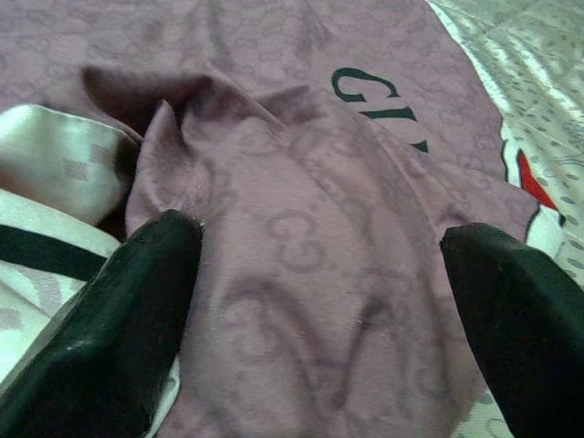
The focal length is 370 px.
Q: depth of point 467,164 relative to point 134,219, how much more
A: 96 mm
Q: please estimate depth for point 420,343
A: 102 mm
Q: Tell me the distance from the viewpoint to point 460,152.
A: 208 mm
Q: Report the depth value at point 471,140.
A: 219 mm
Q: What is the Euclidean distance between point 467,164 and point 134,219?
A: 172 mm
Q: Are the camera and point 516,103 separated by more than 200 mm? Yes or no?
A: yes
